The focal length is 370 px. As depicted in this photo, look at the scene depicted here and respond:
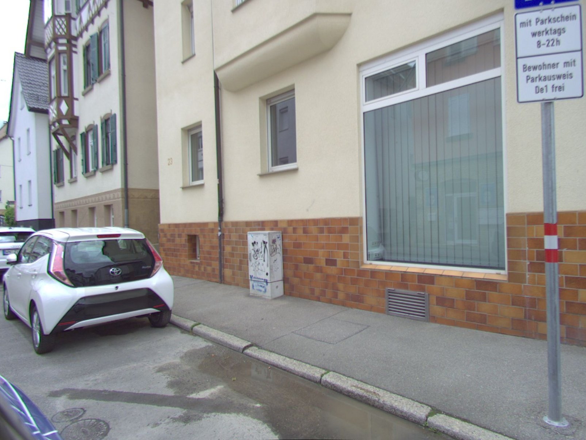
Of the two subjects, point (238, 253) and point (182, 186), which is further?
point (182, 186)

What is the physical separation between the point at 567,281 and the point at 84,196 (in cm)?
1624

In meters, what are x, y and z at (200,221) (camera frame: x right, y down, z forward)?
(-2.13, 0.03, 8.54)

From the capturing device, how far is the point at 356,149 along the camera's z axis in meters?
5.36

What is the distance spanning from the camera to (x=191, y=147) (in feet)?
30.6

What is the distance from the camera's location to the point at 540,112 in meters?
3.66

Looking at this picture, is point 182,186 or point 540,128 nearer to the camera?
point 540,128

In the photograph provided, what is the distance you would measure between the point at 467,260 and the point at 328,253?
206 cm

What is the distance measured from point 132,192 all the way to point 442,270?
1104 centimetres

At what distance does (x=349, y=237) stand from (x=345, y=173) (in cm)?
95

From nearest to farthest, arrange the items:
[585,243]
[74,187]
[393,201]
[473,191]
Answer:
[585,243] → [473,191] → [393,201] → [74,187]

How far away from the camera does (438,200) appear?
16.2 feet

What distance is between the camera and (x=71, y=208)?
16723 mm

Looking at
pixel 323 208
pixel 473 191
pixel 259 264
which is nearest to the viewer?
pixel 473 191

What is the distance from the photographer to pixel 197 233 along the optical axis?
8607mm

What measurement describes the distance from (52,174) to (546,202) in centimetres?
2428

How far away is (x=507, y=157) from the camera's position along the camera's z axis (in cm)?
404

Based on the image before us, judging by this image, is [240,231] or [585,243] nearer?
[585,243]

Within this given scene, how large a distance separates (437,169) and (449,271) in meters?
1.41

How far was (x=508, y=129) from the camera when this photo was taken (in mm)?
3958

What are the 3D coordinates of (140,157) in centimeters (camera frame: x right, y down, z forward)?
(-523, -210, 1285)

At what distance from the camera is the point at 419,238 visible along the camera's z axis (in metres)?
5.14

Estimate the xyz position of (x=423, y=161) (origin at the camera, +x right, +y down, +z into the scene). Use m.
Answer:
(1.85, -0.80, 5.09)
